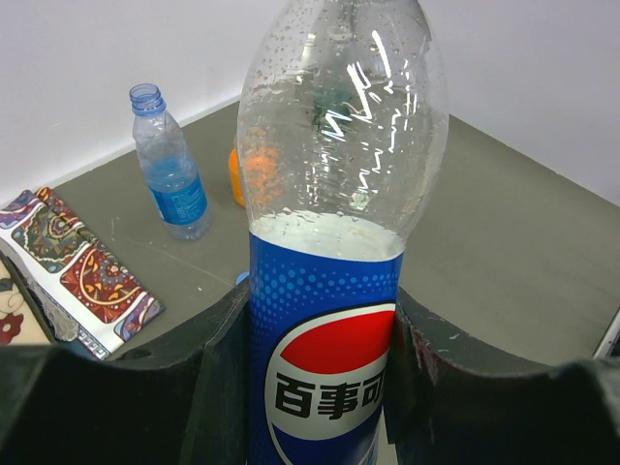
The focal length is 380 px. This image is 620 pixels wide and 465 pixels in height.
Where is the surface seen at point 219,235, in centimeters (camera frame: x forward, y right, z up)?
(54.2, -13.7, -0.4)

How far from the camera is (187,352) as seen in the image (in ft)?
0.243

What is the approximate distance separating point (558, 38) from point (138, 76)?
0.671m

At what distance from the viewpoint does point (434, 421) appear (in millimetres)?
68

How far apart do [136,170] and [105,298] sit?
0.239m

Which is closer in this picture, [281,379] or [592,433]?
[592,433]

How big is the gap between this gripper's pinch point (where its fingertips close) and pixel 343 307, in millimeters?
65

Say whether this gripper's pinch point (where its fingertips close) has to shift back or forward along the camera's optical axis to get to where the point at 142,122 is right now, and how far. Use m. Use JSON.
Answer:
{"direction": "forward", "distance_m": 0.242}

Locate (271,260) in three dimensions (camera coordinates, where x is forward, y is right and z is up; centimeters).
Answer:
(8.5, -1.0, -0.6)

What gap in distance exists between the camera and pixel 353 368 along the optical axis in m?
0.089

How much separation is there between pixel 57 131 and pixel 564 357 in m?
0.772

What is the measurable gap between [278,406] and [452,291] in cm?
45.9

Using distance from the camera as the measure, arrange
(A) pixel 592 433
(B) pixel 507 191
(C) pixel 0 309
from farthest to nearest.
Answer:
(B) pixel 507 191, (C) pixel 0 309, (A) pixel 592 433

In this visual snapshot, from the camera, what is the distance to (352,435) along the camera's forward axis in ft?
0.319

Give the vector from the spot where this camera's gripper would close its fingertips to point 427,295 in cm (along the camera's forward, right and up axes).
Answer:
(35.2, 14.8, -6.4)

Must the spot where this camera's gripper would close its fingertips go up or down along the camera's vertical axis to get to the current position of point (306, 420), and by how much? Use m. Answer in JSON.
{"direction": "down", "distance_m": 0.026}

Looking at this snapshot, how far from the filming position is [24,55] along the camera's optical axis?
1.607ft

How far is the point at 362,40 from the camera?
0.083 meters

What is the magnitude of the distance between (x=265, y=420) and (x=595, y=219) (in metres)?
0.692

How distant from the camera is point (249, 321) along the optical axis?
0.112 meters

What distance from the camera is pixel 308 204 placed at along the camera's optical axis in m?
0.083

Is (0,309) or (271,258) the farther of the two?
(0,309)

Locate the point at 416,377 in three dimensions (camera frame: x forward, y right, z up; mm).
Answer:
(80, 21, -31)

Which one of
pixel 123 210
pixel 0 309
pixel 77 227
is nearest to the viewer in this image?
pixel 0 309

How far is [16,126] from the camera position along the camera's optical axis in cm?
52.9

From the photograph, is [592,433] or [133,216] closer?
[592,433]

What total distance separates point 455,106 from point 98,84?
649 millimetres
